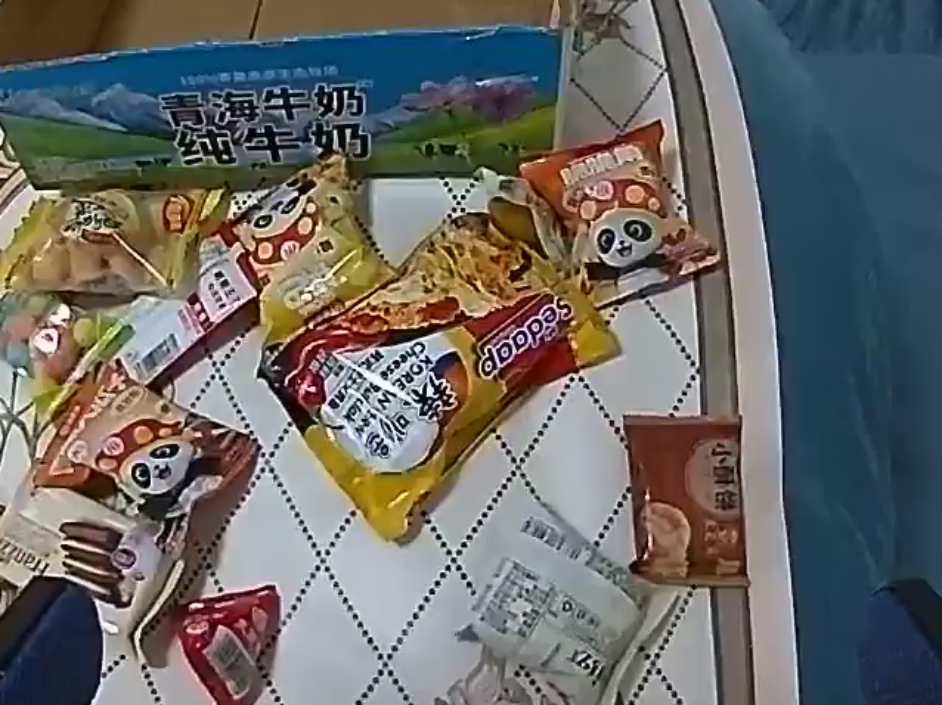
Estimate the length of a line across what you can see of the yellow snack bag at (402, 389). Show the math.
Real size ~ 16.6 cm
Edge pixels: (318, 458), (552, 267)
Apparent size = sqrt((552 - 318)**2 + (458 - 267)**2) = 302 px
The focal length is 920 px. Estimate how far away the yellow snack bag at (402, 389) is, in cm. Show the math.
Distance = focal length * real size / apparent size = 920 * 16.6 / 302 = 50.6 cm
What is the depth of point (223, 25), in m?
0.62
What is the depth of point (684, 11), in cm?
62.2
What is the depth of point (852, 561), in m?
0.47
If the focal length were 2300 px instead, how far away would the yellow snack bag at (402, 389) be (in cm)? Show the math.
Distance = focal length * real size / apparent size = 2300 * 16.6 / 302 = 126.4 cm
